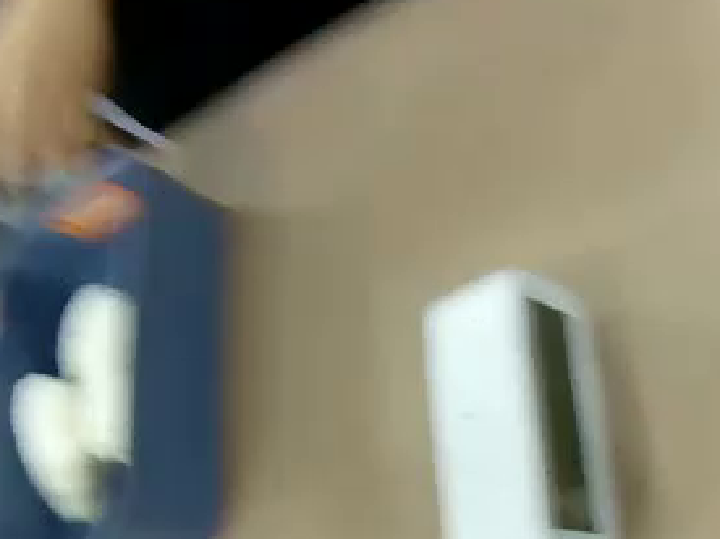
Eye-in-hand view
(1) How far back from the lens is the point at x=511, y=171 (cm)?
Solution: Close to 53.2 centimetres.
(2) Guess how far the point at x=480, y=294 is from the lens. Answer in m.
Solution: Somewhere near 0.430 metres.
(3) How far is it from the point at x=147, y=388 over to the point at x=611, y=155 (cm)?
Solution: 30.3 centimetres
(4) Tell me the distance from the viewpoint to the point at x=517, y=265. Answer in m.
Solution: Depth: 0.509 metres.
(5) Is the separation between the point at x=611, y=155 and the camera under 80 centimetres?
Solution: Yes.
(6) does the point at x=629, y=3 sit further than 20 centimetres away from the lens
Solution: Yes.
